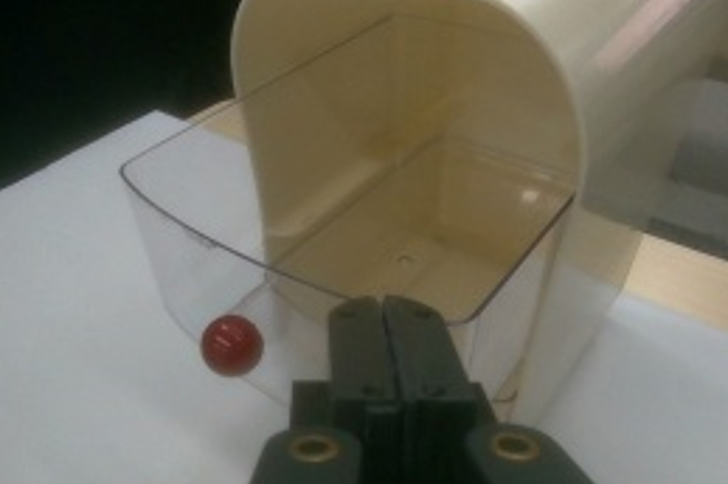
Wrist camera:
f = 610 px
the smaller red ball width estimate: 1.7 cm
